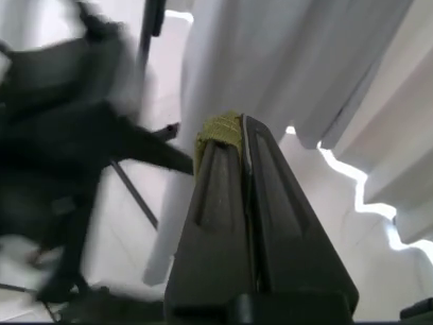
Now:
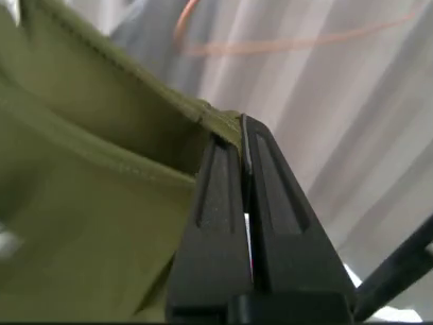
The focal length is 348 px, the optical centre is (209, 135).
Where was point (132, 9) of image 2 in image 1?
out of view
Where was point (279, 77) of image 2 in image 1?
[419, 25]
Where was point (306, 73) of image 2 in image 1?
out of view
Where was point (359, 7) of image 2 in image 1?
out of view
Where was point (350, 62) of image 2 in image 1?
out of view
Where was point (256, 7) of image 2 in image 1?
out of view
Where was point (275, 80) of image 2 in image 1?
[412, 28]
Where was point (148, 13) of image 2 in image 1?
out of view
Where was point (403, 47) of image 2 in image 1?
out of view
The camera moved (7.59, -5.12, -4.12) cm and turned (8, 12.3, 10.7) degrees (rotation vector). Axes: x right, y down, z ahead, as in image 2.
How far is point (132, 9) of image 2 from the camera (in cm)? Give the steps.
In image 1: out of view, so can't triangulate
Depth by eye ≈ 130.4 cm
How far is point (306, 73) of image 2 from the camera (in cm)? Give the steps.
In image 1: out of view, so can't triangulate
Depth by eye ≈ 102.7 cm
